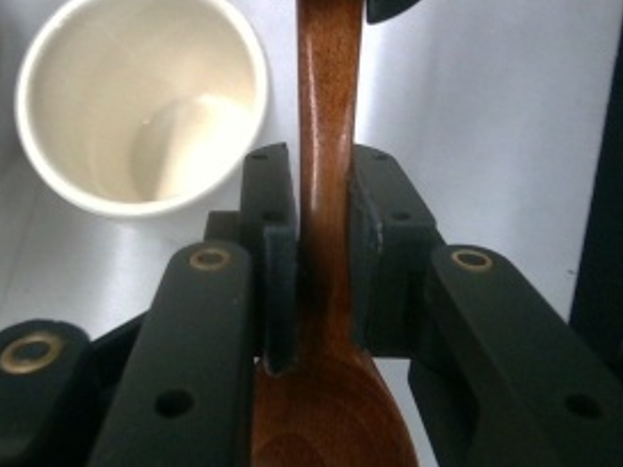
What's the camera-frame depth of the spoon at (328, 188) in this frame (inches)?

3.9 in

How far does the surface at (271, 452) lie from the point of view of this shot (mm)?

96 mm

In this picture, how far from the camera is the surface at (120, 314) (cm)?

18.1 cm

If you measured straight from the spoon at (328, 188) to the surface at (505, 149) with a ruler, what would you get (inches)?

4.5 in

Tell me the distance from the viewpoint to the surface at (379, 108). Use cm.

19.0 cm

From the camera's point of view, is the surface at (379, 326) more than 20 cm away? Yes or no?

No

